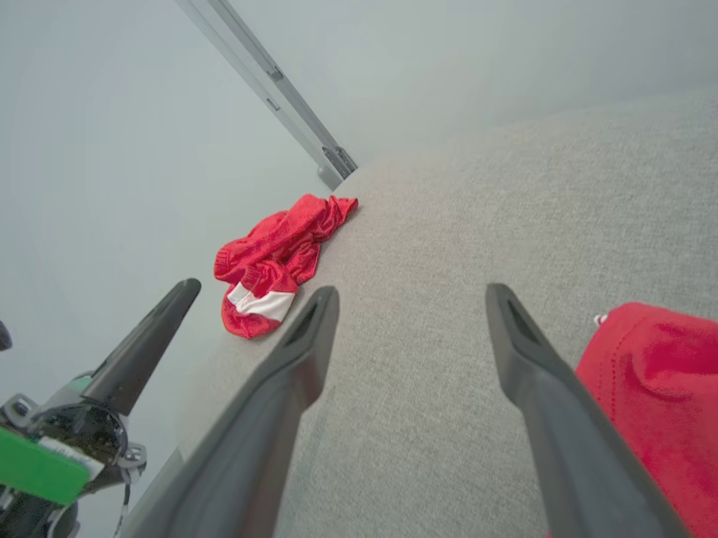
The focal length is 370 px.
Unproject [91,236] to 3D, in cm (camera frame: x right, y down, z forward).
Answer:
(-54.9, -6.7, 80.6)

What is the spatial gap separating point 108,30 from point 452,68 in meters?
0.70

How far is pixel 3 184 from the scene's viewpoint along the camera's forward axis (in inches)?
27.93

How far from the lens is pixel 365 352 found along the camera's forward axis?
0.30m

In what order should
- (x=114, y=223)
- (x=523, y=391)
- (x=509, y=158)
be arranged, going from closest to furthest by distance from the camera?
(x=523, y=391) < (x=509, y=158) < (x=114, y=223)

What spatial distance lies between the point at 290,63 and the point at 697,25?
858 millimetres

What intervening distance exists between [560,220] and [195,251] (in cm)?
85.9

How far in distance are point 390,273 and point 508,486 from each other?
0.20 m

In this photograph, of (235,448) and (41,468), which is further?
(41,468)

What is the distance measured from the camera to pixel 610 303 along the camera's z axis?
0.644ft

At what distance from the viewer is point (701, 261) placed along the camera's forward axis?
178 mm

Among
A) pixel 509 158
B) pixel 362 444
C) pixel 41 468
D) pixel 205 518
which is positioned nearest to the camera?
pixel 205 518

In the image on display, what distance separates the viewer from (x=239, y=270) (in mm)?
440

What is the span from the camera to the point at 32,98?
2.362ft

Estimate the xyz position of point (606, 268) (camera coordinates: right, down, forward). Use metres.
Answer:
(0.152, 0.000, 0.211)

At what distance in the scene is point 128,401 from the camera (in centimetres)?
21.1

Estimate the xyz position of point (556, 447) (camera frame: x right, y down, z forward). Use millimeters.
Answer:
(34, 31, 61)

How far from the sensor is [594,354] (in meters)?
0.14

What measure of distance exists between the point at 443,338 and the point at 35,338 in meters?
0.85

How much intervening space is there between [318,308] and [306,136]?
3.454 feet

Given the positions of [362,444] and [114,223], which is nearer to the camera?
[362,444]

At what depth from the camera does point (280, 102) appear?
102.0cm

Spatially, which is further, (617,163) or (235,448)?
(617,163)
